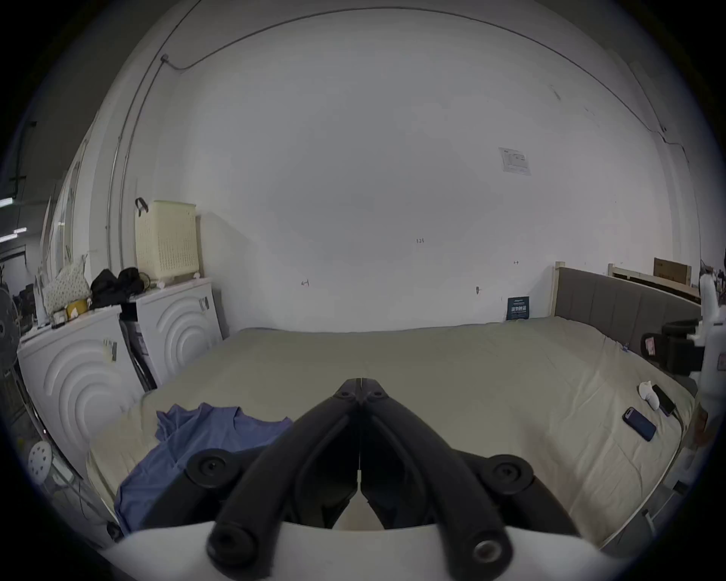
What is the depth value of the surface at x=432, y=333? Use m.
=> approx. 1.033 metres
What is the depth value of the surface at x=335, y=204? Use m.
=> approx. 1.068 metres
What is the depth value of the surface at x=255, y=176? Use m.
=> approx. 1.051 metres
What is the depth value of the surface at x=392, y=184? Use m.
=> approx. 1.030 metres
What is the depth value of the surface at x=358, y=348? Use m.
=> approx. 0.927 metres
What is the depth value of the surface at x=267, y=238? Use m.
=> approx. 1.126 metres
